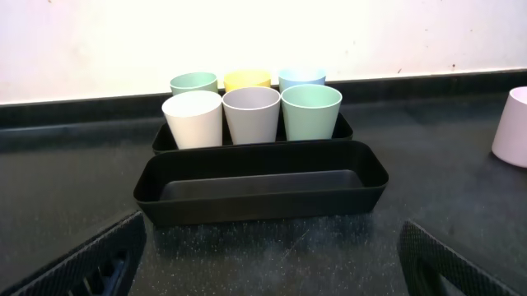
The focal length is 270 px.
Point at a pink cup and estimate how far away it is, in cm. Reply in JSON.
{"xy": [514, 127], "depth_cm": 31.8}
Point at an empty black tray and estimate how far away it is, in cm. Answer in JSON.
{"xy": [259, 185], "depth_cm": 32.7}
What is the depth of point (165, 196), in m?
0.321
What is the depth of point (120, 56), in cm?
43.6
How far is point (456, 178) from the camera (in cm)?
32.0
